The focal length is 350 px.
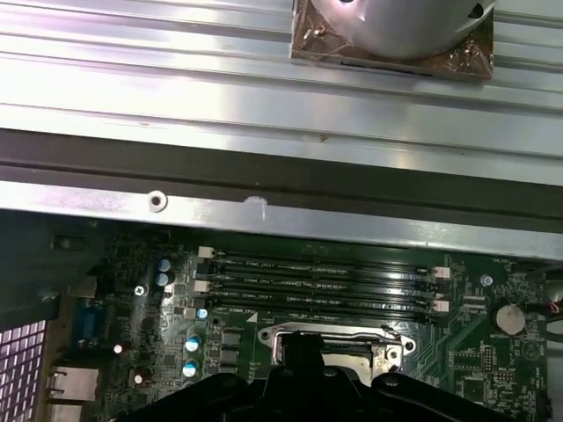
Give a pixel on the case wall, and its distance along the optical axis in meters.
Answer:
(265,221), 0.082 meters

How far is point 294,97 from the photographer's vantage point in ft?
0.90

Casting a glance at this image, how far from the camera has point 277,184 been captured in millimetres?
83

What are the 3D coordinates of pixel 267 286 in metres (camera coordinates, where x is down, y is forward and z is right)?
(0.046, 0.227, -0.009)

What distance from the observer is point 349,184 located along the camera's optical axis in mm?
84

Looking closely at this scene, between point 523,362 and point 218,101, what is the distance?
0.940 feet

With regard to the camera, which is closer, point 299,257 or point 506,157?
point 299,257

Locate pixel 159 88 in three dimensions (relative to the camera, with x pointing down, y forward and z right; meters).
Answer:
(-0.097, 0.264, -0.093)

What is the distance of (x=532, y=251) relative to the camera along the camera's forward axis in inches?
3.36

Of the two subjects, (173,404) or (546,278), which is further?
(546,278)

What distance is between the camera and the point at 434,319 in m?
0.21

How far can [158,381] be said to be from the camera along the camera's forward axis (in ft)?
0.71

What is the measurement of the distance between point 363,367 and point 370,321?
0.03 m

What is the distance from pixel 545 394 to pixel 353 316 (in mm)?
141

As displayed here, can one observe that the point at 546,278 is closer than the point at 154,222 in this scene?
No

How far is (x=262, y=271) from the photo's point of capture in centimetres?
22.8

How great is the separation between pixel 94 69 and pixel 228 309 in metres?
0.20

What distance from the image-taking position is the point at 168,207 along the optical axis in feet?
0.27
